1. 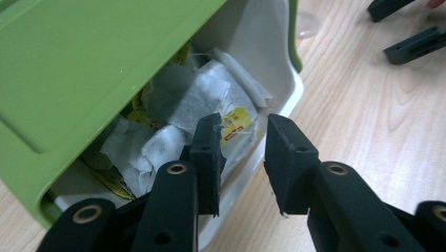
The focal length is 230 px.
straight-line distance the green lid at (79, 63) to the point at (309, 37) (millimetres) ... 238
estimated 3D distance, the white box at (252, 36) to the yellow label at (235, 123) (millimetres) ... 57
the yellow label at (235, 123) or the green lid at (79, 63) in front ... green lid
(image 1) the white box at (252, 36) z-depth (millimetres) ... 146
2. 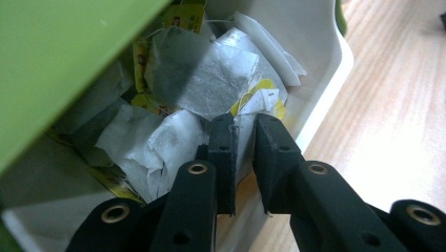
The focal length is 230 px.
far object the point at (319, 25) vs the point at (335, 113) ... point at (335, 113)
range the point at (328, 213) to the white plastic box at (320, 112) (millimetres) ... 61
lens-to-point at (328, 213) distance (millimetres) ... 55
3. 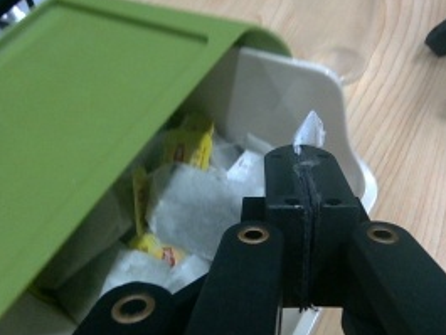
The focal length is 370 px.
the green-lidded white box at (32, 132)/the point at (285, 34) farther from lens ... point at (285, 34)
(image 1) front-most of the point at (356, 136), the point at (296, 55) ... point at (296, 55)
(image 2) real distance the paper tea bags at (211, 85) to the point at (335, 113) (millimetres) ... 110
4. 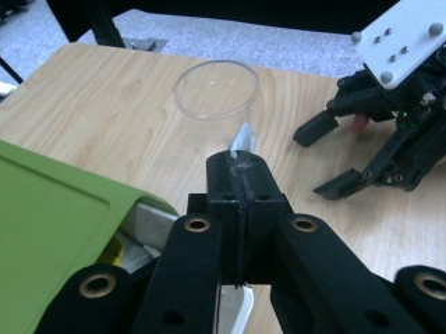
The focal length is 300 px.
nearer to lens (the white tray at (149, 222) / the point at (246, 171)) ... point at (246, 171)
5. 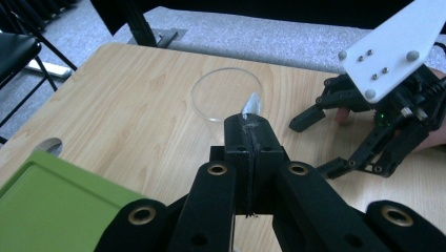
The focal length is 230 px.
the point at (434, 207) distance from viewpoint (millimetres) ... 224
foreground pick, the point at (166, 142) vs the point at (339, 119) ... point at (339, 119)
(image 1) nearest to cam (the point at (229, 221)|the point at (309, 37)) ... point at (229, 221)
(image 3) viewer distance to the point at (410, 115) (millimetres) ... 254
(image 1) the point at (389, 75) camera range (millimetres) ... 221
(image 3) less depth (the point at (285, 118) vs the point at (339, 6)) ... point at (285, 118)
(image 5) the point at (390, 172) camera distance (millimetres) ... 198
